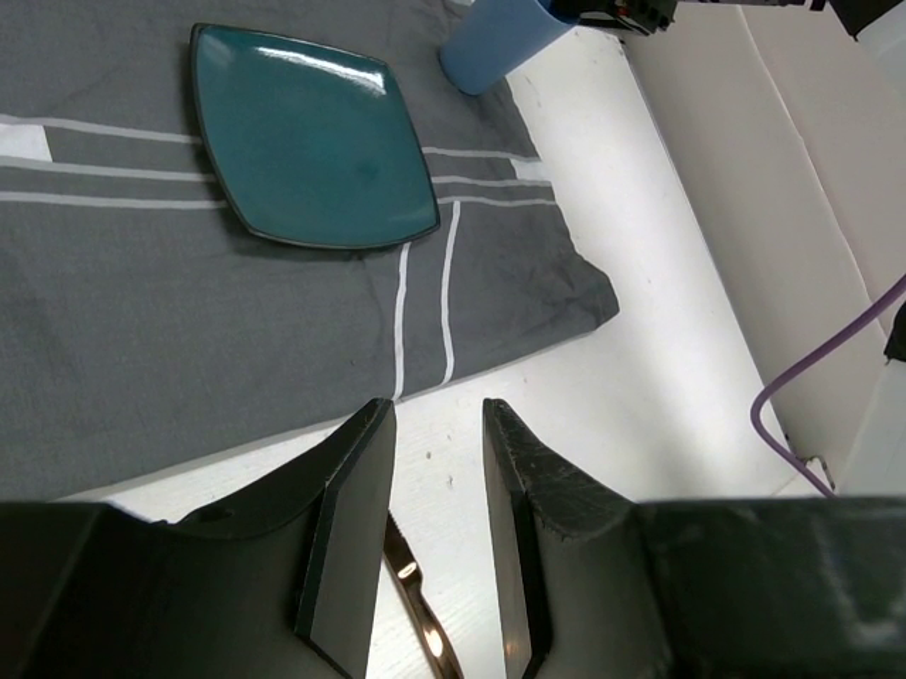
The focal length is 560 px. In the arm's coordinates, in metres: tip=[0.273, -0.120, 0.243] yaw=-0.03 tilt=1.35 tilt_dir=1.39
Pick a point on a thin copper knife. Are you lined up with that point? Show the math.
Thin copper knife: pixel (401, 559)
Spot straight below the gripper: (229, 504)
Offset right in the image ≈ 0.120 m
Offset up in the image ≈ -0.026 m
Image right, in the arm's axes = (cos(yaw), sin(yaw)) = (cos(-0.03), sin(-0.03)) = (1.000, -0.030)
Image up, in the arm's axes = (-sin(yaw), cos(yaw)) = (0.030, 1.000)
Move = offset right * image right + offset up * image up = 0.120 * (1.000, -0.030) + (-0.026) * (0.030, 1.000) = (0.119, -0.030) m
Goal = tip + move = (0.273, -0.120) + (0.119, -0.030) = (0.392, -0.150) m
Length of the move = sqrt(0.119^2 + (-0.030)^2) = 0.123 m
Lined up (within 0.02 m)? 0.123 >= 0.02, so no
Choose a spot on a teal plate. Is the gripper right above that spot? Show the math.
Teal plate: pixel (313, 147)
Spot straight below the gripper: (229, 504)
Offset right in the image ≈ 0.015 m
Offset up in the image ≈ 0.265 m
Image right, in the arm's axes = (cos(yaw), sin(yaw)) = (cos(-0.03), sin(-0.03)) = (1.000, -0.030)
Image up, in the arm's axes = (-sin(yaw), cos(yaw)) = (0.030, 1.000)
Move = offset right * image right + offset up * image up = 0.015 * (1.000, -0.030) + 0.265 * (0.030, 1.000) = (0.023, 0.265) m
Goal = tip + move = (0.273, -0.120) + (0.023, 0.265) = (0.296, 0.145) m
Length of the move = sqrt(0.023^2 + 0.265^2) = 0.266 m
Lined up (within 0.02 m)? 0.266 >= 0.02, so no
